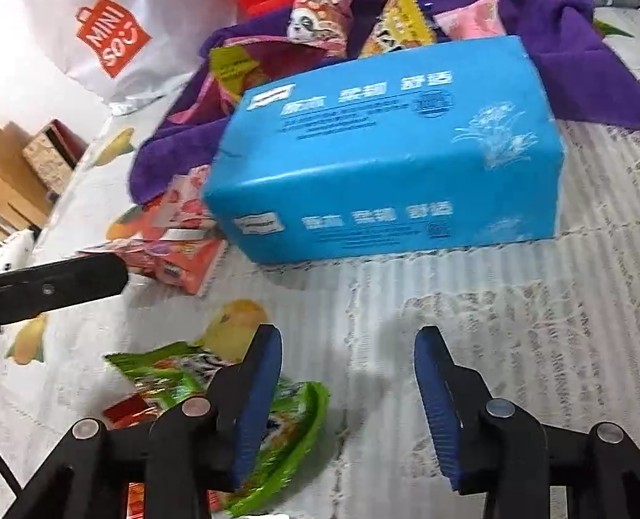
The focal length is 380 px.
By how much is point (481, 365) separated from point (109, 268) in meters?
0.162

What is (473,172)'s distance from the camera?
126 mm

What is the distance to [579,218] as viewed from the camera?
146 mm

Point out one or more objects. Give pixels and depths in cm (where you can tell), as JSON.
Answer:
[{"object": "blue tissue pack", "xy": [391, 153], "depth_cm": 13.2}, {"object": "towel", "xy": [588, 67], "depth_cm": 14.9}, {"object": "green packet", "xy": [297, 441]}]

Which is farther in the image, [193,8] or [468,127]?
[193,8]

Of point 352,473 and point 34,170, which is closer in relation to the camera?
point 352,473

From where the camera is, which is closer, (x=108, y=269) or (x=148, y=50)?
(x=108, y=269)

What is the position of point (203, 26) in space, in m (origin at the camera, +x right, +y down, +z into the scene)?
(-0.143, -0.270, 0.372)

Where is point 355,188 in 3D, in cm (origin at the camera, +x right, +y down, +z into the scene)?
(1.4, -2.8, 14.6)

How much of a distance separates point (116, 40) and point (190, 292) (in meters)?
0.367

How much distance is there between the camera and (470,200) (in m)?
0.138

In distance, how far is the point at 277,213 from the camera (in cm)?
16.8

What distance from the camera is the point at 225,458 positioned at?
68 millimetres

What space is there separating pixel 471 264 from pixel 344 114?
0.281ft

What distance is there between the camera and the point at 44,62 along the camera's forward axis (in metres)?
0.535

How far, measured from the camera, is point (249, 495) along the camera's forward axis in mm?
127

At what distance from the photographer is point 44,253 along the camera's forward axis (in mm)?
356

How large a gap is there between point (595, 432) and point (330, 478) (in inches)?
4.06
